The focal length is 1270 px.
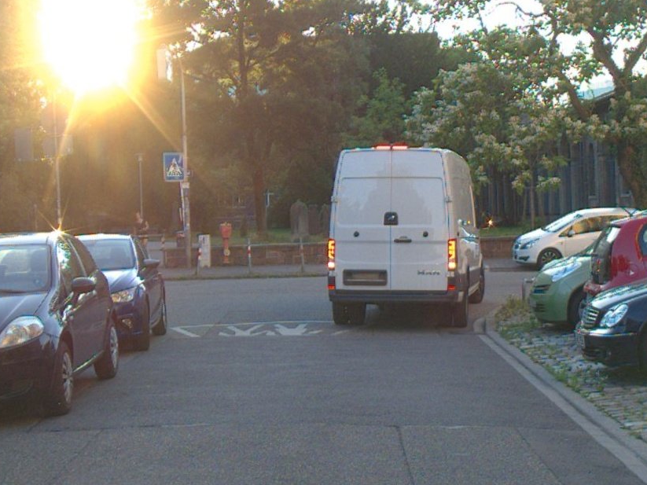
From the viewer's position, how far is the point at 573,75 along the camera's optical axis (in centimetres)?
3956

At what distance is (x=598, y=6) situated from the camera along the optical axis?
35244 millimetres

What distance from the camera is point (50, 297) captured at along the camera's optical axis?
10.9 m

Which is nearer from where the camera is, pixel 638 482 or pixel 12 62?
pixel 638 482

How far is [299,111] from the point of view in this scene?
174 ft

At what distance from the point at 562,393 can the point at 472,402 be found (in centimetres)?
132

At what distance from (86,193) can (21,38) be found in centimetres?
3313

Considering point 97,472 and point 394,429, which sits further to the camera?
point 394,429

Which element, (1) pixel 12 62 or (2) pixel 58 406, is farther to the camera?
(1) pixel 12 62

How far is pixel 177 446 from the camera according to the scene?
9.12 meters

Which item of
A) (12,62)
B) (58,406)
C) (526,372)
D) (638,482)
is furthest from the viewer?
(12,62)

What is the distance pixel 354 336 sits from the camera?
58.5 ft

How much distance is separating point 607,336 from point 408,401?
6.83 ft

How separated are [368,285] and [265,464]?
32.7ft

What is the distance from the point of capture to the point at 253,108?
5348 centimetres

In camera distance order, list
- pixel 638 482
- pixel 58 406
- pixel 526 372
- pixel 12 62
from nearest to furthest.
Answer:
pixel 638 482 → pixel 58 406 → pixel 526 372 → pixel 12 62

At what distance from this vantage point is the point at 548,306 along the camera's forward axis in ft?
56.1

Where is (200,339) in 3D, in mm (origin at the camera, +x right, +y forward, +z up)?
(-1694, 17598, -1275)

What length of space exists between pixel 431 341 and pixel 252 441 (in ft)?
25.8

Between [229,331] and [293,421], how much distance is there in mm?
8941

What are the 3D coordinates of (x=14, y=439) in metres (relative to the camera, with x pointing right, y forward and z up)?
(-2.32, 9.70, -1.41)

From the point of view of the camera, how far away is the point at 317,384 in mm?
12355

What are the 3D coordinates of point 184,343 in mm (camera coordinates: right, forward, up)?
(-1830, 16877, -1270)
